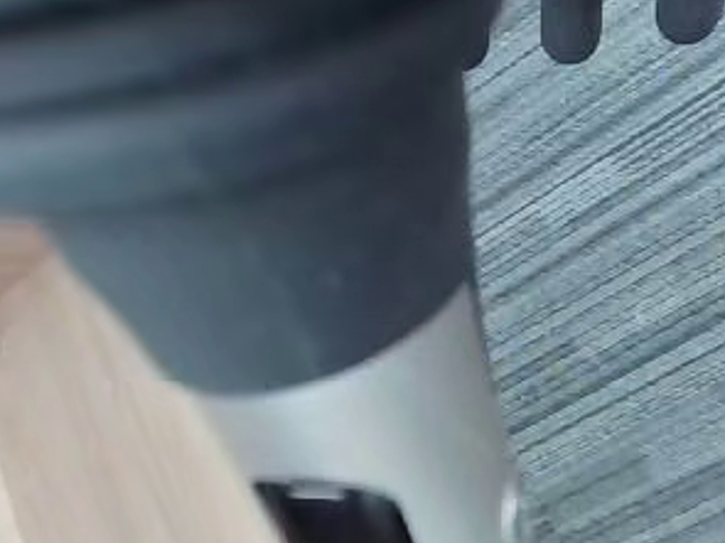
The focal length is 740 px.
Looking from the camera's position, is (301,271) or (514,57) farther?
(514,57)

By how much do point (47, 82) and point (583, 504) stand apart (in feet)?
2.026

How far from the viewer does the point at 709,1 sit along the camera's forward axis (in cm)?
16.6

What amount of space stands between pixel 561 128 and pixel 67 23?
60.7cm

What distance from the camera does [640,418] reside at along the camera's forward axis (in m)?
0.575

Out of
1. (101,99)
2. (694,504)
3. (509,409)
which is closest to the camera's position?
(101,99)

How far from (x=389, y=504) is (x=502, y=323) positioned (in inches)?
22.95

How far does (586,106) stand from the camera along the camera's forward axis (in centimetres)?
60.2

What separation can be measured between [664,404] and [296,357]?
0.570m

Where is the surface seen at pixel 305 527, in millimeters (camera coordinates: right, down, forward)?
(-5, 22, 68)

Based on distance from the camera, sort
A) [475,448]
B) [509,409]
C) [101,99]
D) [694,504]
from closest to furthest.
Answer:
[101,99] < [475,448] < [694,504] < [509,409]

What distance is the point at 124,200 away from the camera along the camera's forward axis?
0.165 feet

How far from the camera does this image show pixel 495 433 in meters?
0.072

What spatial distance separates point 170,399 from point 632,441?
1.341 ft

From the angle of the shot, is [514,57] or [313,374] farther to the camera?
[514,57]

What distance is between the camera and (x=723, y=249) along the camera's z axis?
545 millimetres

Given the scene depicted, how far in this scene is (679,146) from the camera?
0.562m

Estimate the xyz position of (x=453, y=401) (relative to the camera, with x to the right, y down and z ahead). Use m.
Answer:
(0.008, 0.011, 0.065)

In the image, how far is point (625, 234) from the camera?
583 millimetres

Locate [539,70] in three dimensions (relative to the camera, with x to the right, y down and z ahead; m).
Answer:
(0.152, -0.176, 0.624)

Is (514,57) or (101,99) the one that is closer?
(101,99)

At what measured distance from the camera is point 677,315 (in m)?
0.562

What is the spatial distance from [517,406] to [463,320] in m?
0.589
